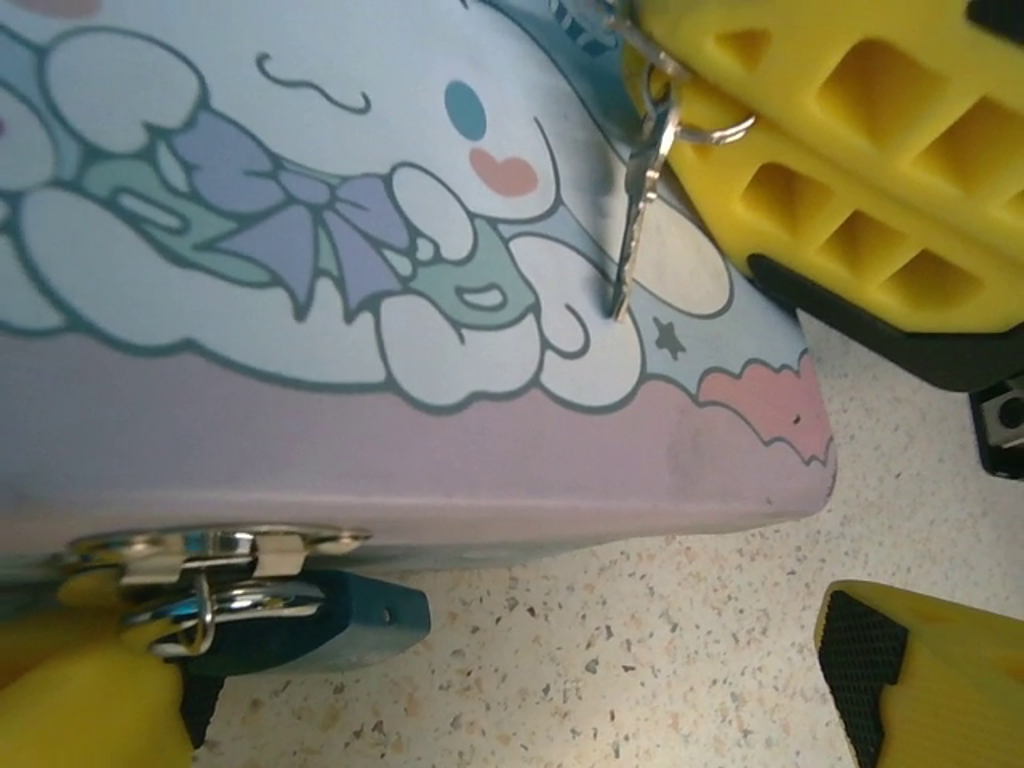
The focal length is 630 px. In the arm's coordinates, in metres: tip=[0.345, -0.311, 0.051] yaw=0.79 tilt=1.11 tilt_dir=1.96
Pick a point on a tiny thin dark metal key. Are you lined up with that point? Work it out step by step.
Tiny thin dark metal key: at (637, 216)
Spot straight below the gripper: (395, 634)
Offset right in the image: about -0.015 m (measured in the arm's xy plane; from this camera angle, the point appears right of the landing spot)
Offset up in the image: about 0.039 m
Image right, in the arm's axes = (cos(yaw), sin(yaw)) = (cos(0.79), sin(0.79)) = (0.704, 0.710)
Image up, in the arm's axes = (-sin(yaw), cos(yaw)) = (-0.710, 0.704)
Move = offset right * image right + offset up * image up = -0.015 * (0.704, 0.710) + 0.039 * (-0.710, 0.704) = (-0.038, 0.017) m
Target = tip + move = (0.345, -0.311) + (-0.038, 0.017) = (0.307, -0.294) m
Distance to move = sqrt((-0.038)^2 + 0.017^2) = 0.042 m
Lined up (within 0.02 m)? 0.042 >= 0.02, so no
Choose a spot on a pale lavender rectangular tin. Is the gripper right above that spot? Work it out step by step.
Pale lavender rectangular tin: at (320, 448)
Spot straight below the gripper: (395, 634)
Offset right in the image: about -0.045 m
Offset up in the image: about 0.003 m
Image right, in the arm's axes = (cos(yaw), sin(yaw)) = (cos(0.79), sin(0.79)) = (0.704, 0.710)
Image up, in the arm's axes = (-sin(yaw), cos(yaw)) = (-0.710, 0.704)
Move = offset right * image right + offset up * image up = -0.045 * (0.704, 0.710) + 0.003 * (-0.710, 0.704) = (-0.034, -0.030) m
Target = tip + move = (0.345, -0.311) + (-0.034, -0.030) = (0.311, -0.341) m
Distance to move = sqrt((-0.034)^2 + (-0.030)^2) = 0.045 m
Lined up (within 0.02 m)? 0.045 >= 0.02, so no
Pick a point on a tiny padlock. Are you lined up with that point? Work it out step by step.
Tiny padlock: at (344, 621)
Spot straight below the gripper: (395, 634)
Offset right in the image: about -0.028 m
Offset up in the image: about -0.005 m (measured in the arm's xy plane; from this camera angle, the point appears above the landing spot)
Image right, in the arm's axes = (cos(yaw), sin(yaw)) = (cos(0.79), sin(0.79)) = (0.704, 0.710)
Image up, in the arm's axes = (-sin(yaw), cos(yaw)) = (-0.710, 0.704)
Move = offset right * image right + offset up * image up = -0.028 * (0.704, 0.710) + (-0.005) * (-0.710, 0.704) = (-0.016, -0.023) m
Target = tip + move = (0.345, -0.311) + (-0.016, -0.023) = (0.329, -0.334) m
Distance to move = sqrt((-0.016)^2 + (-0.023)^2) = 0.028 m
Lined up (within 0.02 m)? 0.028 >= 0.02, so no
